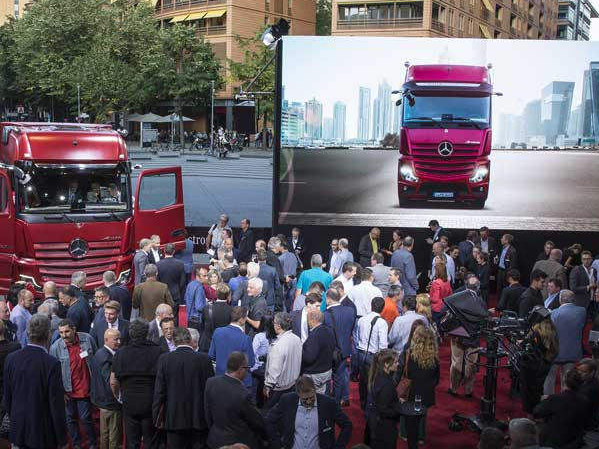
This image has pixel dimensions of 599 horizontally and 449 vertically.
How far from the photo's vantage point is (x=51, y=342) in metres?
7.01

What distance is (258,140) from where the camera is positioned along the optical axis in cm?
5470

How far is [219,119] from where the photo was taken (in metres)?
57.7

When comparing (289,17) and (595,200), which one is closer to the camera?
(595,200)

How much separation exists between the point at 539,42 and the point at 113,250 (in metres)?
9.95

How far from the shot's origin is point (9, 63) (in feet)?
210

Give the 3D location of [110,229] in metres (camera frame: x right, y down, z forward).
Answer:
(-3.25, 0.08, 10.88)

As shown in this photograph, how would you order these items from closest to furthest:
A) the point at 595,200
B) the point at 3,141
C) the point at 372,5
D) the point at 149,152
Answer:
the point at 3,141 → the point at 595,200 → the point at 149,152 → the point at 372,5

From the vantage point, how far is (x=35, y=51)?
49939mm

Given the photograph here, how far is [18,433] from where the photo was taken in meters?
4.77

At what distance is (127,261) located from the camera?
11139mm

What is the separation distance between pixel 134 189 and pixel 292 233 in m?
3.30

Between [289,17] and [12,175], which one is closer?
[12,175]

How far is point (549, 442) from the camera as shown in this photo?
271 inches

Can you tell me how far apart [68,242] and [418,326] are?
6.23m

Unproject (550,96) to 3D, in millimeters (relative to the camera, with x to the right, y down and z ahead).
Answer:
(5252, -2704, 14470)

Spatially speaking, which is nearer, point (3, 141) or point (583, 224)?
point (3, 141)

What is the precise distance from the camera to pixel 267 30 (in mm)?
15032

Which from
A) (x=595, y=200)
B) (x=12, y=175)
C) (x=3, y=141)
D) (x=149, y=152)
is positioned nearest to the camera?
(x=12, y=175)

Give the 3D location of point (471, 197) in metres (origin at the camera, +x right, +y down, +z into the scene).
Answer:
(3.65, -0.58, 14.45)

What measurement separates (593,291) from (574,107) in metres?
5.93

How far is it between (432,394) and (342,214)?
7.92 m

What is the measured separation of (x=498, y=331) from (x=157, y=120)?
44.2 metres
